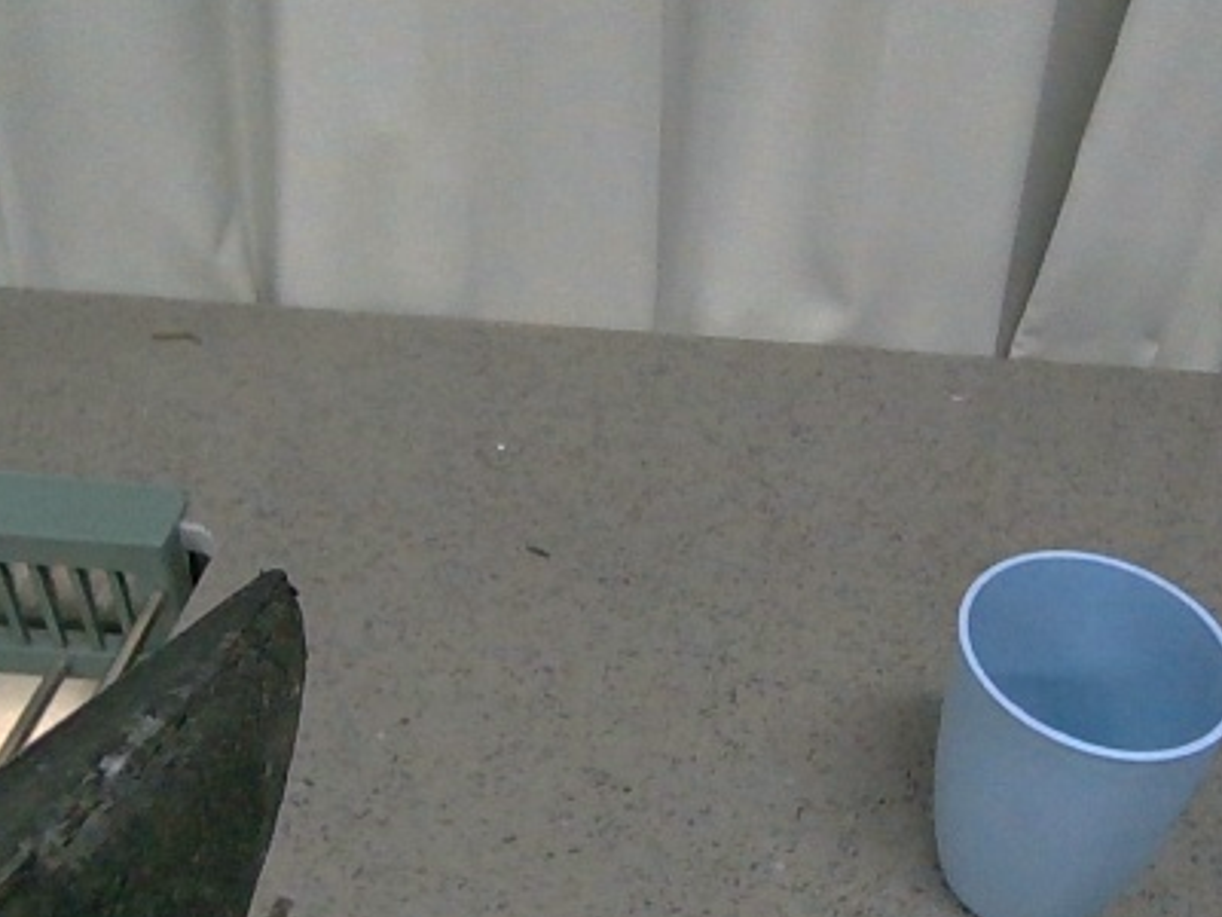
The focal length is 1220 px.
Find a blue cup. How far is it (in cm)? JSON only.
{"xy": [1095, 698], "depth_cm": 38.5}
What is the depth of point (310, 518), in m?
0.519
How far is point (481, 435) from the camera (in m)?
0.575
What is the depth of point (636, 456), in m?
0.569
